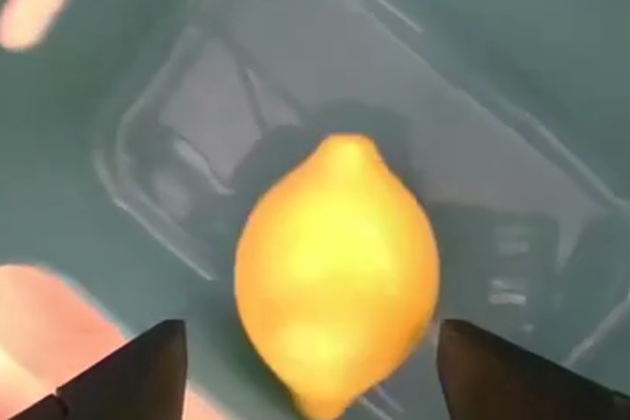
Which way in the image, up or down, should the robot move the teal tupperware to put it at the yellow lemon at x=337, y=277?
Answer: down
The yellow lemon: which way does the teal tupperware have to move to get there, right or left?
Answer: left
